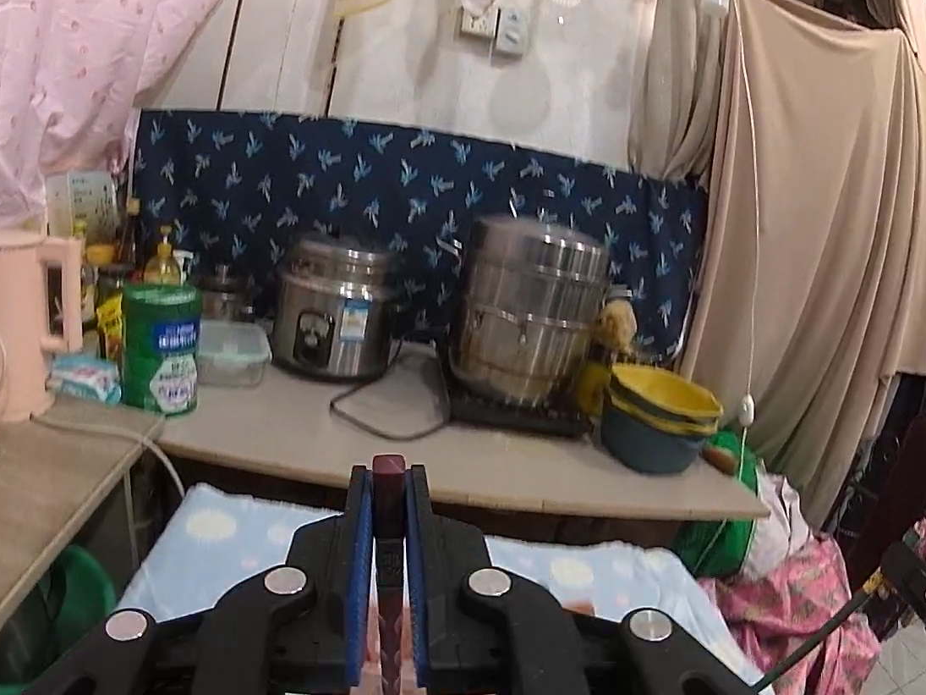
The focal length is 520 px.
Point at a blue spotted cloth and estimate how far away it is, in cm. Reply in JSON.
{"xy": [243, 182], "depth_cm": 115.5}
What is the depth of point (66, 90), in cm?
79.4
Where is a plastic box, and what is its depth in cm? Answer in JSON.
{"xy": [233, 350], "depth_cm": 88.1}
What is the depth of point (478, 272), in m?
0.90
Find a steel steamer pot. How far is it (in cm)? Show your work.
Pixel: (534, 281)
Opposite edges: (499, 400), (547, 223)
Size in pixels = sqrt((547 - 499)**2 + (400 - 223)**2) = 183 px
True size ~ 32.0 cm
Depth = focal length * true size / size in pixels = 520 * 32.0 / 183 = 90.9 cm
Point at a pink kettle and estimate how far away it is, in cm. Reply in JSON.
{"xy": [3, 266], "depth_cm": 50.9}
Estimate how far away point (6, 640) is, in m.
0.44
